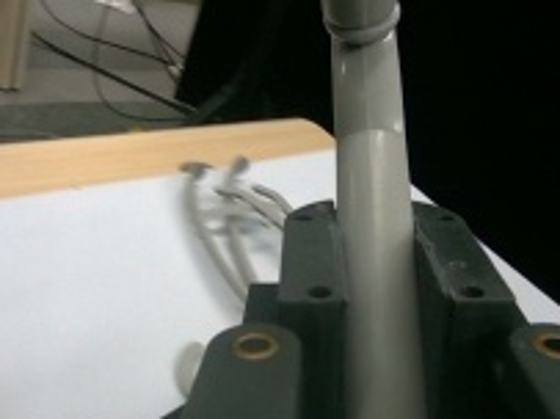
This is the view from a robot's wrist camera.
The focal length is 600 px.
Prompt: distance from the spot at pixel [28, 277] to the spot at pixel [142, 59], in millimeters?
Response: ~1828 millimeters

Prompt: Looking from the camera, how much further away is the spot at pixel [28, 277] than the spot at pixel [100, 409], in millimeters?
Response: ~58 millimeters

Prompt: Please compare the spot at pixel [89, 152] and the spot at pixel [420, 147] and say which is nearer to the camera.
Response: The spot at pixel [89, 152]

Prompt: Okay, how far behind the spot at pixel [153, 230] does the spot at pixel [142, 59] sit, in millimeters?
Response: ~1626 millimeters

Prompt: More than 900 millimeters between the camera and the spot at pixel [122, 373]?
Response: No

